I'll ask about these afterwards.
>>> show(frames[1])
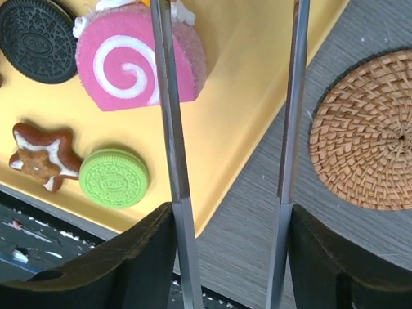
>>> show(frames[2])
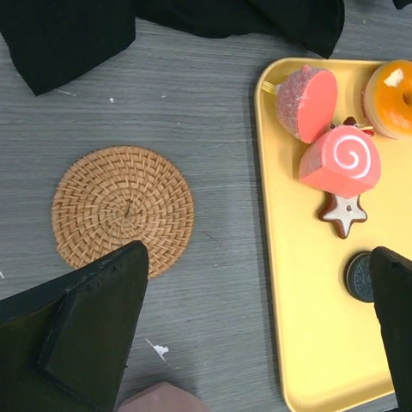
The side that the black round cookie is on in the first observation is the left.
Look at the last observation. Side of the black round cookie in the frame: right.
